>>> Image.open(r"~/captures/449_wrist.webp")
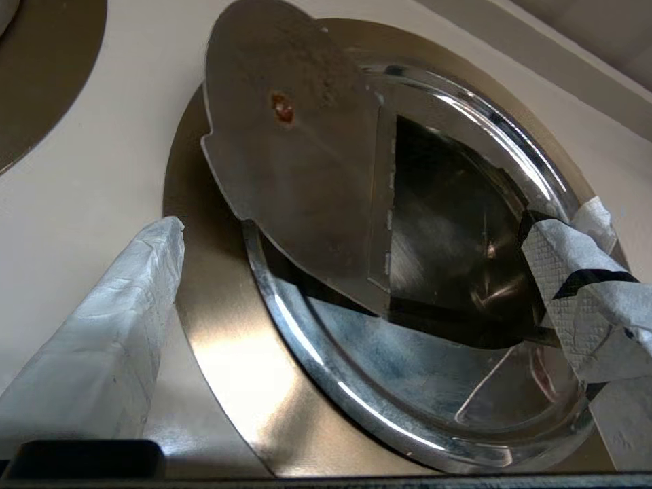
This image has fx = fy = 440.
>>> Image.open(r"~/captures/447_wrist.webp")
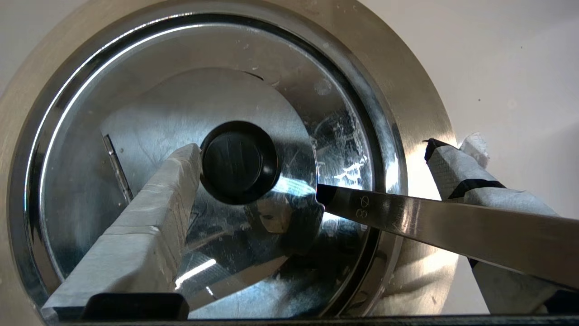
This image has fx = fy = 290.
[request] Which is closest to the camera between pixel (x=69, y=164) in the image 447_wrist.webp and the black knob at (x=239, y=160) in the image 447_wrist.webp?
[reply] black knob at (x=239, y=160) in the image 447_wrist.webp
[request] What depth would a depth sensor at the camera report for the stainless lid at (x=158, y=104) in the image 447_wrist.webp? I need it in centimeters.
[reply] 18.8
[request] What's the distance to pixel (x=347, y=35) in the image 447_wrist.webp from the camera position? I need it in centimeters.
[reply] 17.7
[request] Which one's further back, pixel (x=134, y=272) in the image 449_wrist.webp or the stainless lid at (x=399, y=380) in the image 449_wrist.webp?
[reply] stainless lid at (x=399, y=380) in the image 449_wrist.webp
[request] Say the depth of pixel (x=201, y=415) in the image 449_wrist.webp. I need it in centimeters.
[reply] 15.1
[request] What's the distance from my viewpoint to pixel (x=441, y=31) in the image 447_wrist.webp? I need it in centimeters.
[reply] 17.1
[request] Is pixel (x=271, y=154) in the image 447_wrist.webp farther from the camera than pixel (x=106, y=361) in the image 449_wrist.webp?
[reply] Yes
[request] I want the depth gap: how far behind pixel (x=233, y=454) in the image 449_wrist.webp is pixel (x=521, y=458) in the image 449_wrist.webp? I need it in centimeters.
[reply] 3.8
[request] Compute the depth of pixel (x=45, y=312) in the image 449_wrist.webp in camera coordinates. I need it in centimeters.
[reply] 14.2
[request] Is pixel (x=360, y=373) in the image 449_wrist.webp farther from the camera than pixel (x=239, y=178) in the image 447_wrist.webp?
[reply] Yes
